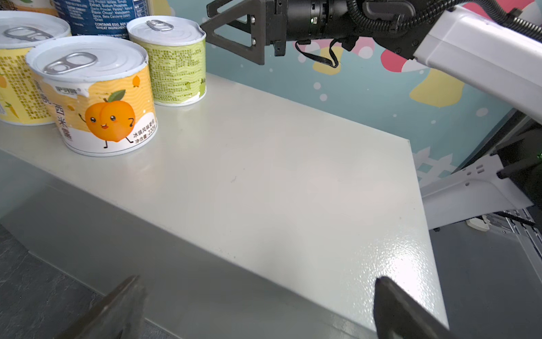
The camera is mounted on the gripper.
Query: Distance, the peach can @ [96, 104] to the green can @ [174, 65]? A rough figure will do.
Result: About 87 millimeters
Query: Distance, the point at [281, 276] to the point at [178, 158]? A rough figure will do.
Result: About 120 millimeters
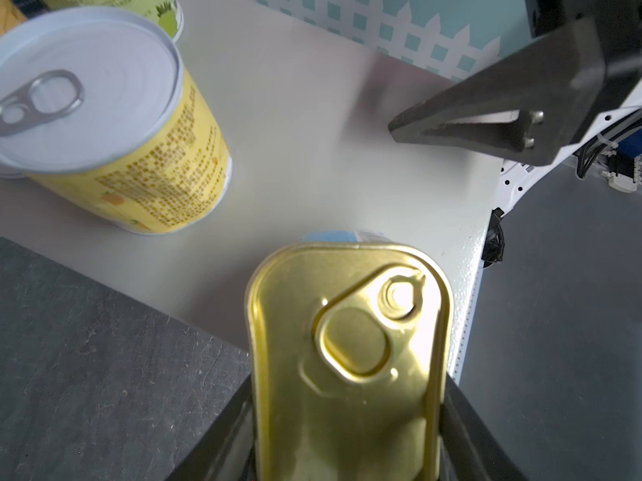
Query: Distance, the point at [544, 89] to the flat gold tin @ [349, 358]? A rough figure will do.
Result: About 103 millimeters
Query: Distance, the point at [149, 294] to the point at [377, 269]? A rough figure will do.
Result: About 131 millimeters
